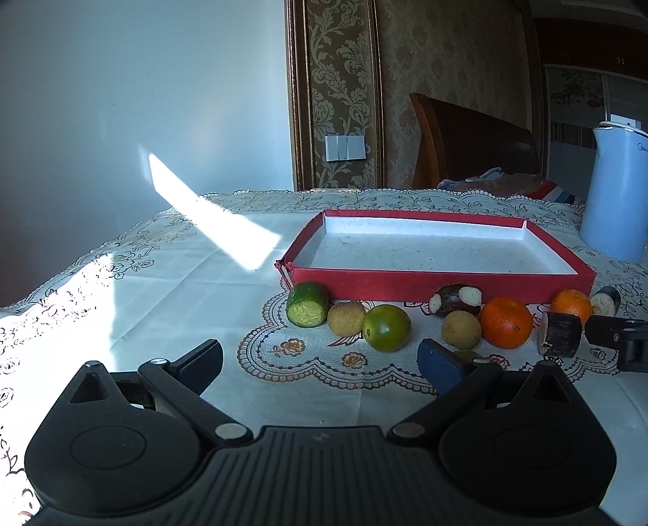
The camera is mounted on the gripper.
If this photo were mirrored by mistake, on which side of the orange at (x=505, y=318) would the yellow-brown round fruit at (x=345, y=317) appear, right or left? right
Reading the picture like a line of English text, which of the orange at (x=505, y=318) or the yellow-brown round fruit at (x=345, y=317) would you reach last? the orange
